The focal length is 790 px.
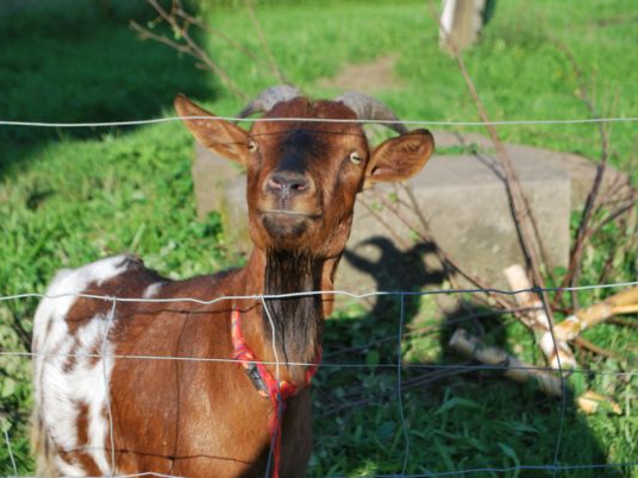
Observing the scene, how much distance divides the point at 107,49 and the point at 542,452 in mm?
9446

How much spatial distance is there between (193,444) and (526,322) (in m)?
2.54

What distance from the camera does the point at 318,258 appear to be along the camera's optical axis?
2705mm

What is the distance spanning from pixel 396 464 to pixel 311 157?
5.88ft

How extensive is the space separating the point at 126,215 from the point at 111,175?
2.40 ft

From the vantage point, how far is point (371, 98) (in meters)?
3.06

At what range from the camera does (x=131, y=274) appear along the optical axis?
3611 mm

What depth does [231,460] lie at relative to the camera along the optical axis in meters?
2.65

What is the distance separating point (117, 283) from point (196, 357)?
2.95ft

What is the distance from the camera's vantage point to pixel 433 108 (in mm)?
8498

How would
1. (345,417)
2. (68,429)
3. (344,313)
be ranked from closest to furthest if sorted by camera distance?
(68,429) → (345,417) → (344,313)

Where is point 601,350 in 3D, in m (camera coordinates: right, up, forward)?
(1.58, -0.62, 4.42)

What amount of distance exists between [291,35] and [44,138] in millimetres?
5452

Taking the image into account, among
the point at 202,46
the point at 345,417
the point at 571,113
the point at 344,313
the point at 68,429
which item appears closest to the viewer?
the point at 68,429

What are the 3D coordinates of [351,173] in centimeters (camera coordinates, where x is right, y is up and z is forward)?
(11, 23, 275)

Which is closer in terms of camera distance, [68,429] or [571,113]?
[68,429]

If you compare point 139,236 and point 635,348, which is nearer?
point 635,348

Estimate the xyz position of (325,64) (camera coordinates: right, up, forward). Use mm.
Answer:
(88, 2341, 10594)

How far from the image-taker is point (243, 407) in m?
2.66

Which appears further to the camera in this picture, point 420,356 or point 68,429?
point 420,356

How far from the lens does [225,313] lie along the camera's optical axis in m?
2.82

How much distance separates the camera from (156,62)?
10.5 m

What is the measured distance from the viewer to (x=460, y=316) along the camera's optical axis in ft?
15.8
